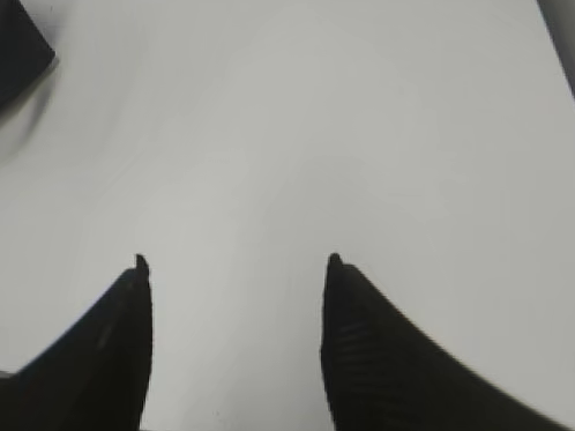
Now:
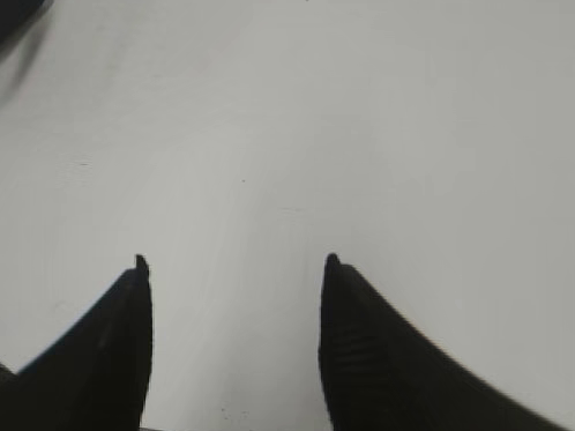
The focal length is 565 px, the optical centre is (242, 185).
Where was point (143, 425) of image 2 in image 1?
[143, 428]
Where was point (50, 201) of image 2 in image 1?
[60, 237]
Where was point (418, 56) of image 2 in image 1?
[382, 102]
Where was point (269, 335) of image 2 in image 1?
[256, 349]
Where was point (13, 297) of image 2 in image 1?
[29, 322]
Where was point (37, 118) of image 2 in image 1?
[47, 165]
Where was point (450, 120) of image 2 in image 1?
[411, 158]
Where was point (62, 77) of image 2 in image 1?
[68, 129]
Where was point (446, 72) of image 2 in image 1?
[406, 116]
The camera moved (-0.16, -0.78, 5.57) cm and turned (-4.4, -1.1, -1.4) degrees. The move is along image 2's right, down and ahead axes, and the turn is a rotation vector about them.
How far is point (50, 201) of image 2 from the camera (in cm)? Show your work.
Match in image 1: (60, 237)
Lens distortion: small
Without the rotation = (60, 237) rotated by (4.4, 1.1, 1.4) degrees = (72, 189)
Disparity in x = 72 - 50 = 22 px
Pixels from centre = 72 - 242 = -170 px
Depth = (focal length * move right - pixels from centre * move ahead) / disparity = (565 * (-0.16) - (-170) * 5.57) / 22 = (-90.4 - (-946.9)) / 22 = 856.5 / 22 = 38.9 cm
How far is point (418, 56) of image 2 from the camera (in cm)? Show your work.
Match in image 1: (382, 102)
Lens distortion: small
Without the rotation = (382, 102) rotated by (4.4, 1.1, 1.4) degrees = (398, 60)
Disparity in x = 398 - 418 = -20 px
Pixels from centre = 398 - 242 = 156 px
Depth = (focal length * move right - pixels from centre * move ahead) / disparity = (565 * (-0.16) - 156 * 5.57) / (-20) = (-90.4 - 868.92) / (-20) = -959.32 / (-20) = 48.0 cm
